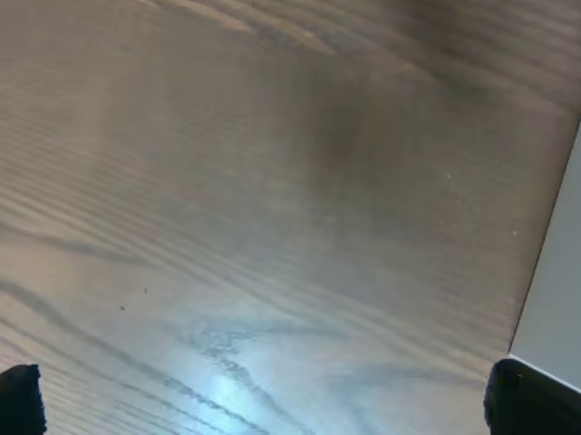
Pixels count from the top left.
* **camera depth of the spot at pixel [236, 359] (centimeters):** 31.7
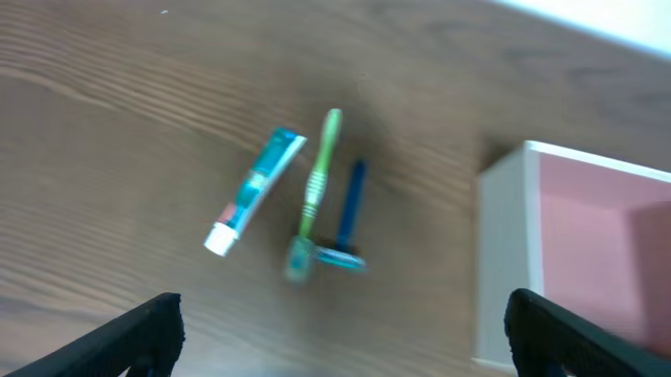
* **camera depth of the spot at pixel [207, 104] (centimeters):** 36.3
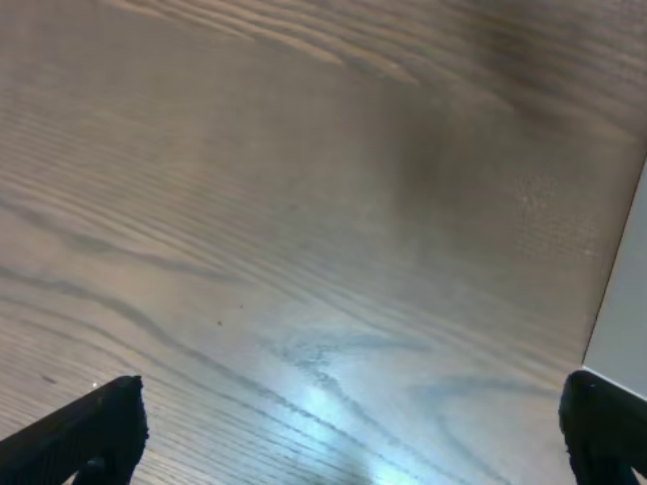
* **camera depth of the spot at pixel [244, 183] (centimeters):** 34.0
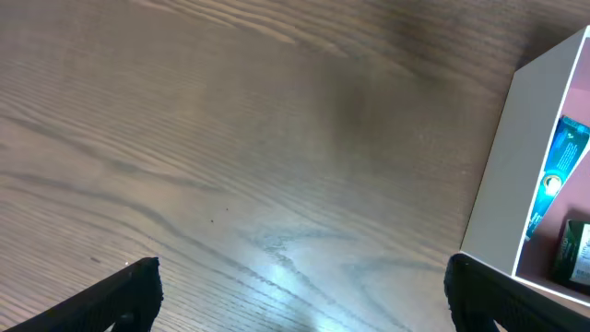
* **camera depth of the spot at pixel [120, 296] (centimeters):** 7.9
